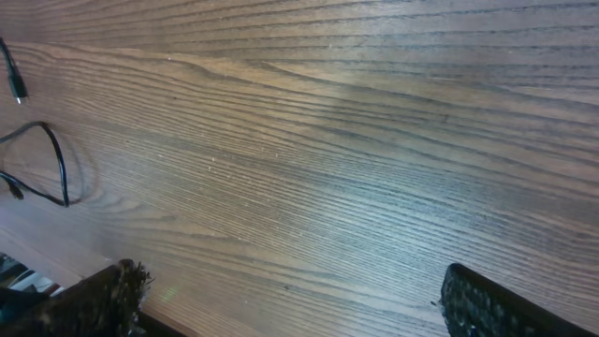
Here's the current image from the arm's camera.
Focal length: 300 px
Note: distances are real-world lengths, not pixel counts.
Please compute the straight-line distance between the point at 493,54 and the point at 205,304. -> About 36.7 cm
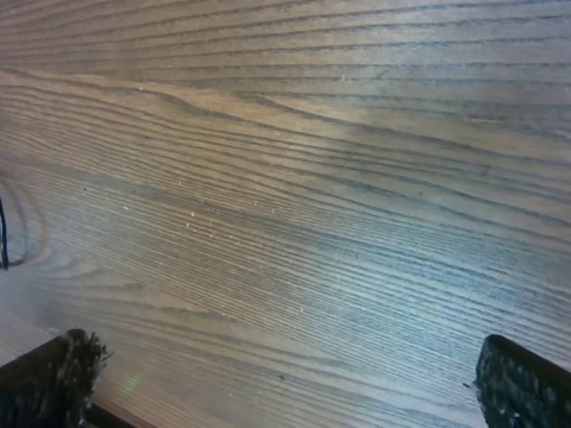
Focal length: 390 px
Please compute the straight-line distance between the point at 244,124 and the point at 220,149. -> About 2.4 cm
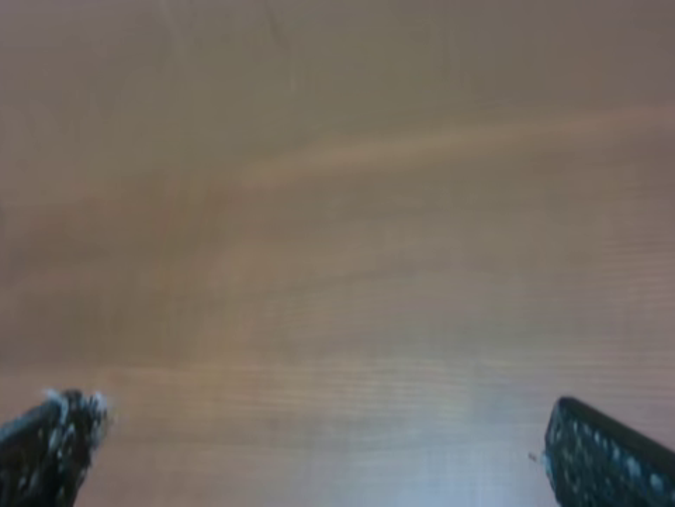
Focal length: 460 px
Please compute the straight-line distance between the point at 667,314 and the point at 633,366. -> About 6.5 cm
